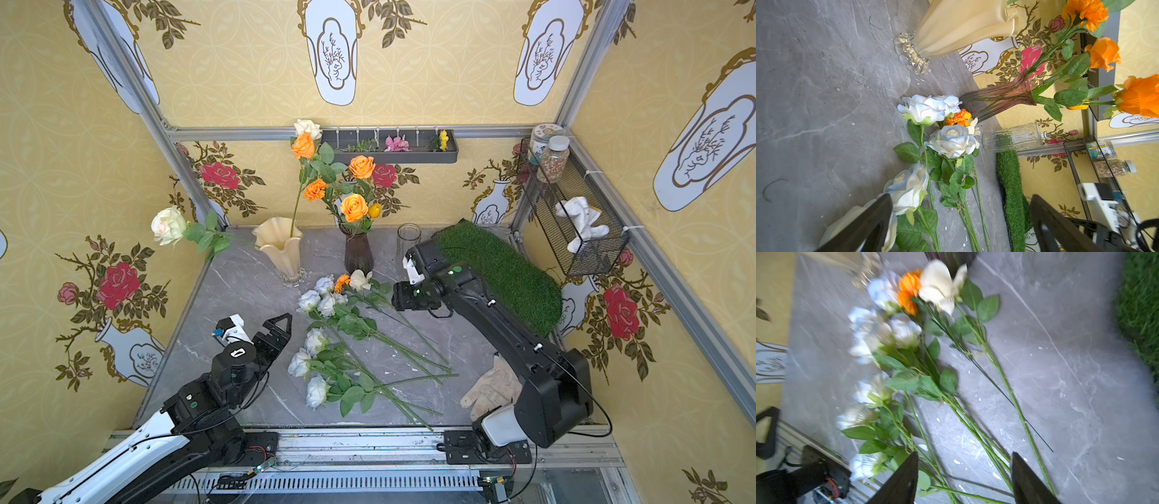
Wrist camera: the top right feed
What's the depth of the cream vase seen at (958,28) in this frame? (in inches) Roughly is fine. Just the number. 9
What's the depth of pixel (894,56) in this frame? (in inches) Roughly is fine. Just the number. 12
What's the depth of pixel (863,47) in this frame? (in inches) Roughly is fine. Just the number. 10
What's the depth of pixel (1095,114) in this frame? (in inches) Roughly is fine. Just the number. 20
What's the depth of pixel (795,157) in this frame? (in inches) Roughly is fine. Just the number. 6
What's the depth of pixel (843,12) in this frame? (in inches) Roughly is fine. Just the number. 9
